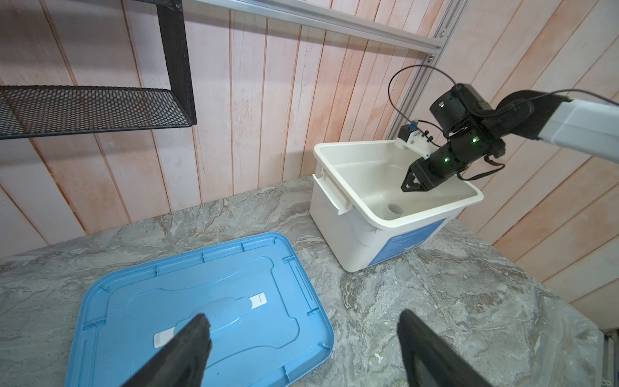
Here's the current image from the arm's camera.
Q: Which way do you shift the gripper sideways to widen the gap between it and the blue lid located at [241, 281]?
A: right
Q: Which side of the image would the white bin located at [375, 221] move toward on its way to the blue lid located at [241, 281], the left or the right?
A: left
Q: In the displayed image, does the white bin located at [375, 221] lie down or up relative to the blue lid located at [241, 281]?
A: up
